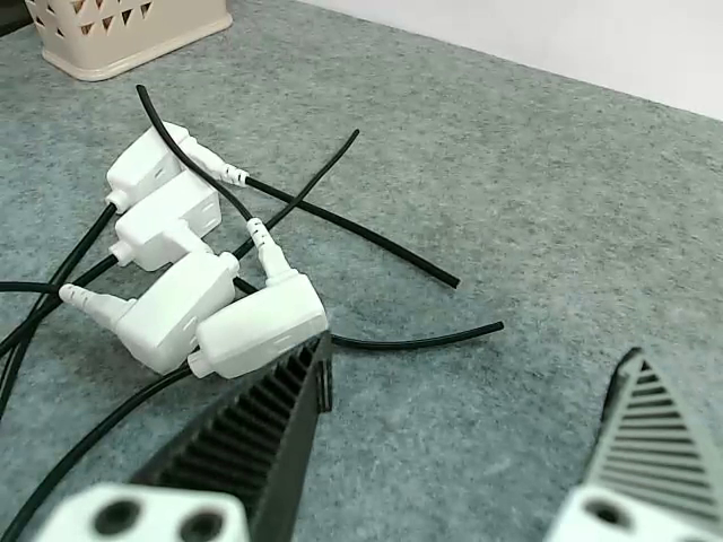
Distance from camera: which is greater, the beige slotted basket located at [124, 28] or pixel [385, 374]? The beige slotted basket located at [124, 28] is deeper.
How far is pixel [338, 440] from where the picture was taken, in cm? 19 cm.
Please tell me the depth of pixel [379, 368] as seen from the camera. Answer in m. Close to 0.22 m.
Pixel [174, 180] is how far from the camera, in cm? Roughly 25 cm from the viewpoint.
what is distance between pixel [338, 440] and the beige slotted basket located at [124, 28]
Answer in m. Somewhere around 0.34 m.
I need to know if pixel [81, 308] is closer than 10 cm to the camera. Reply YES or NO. NO
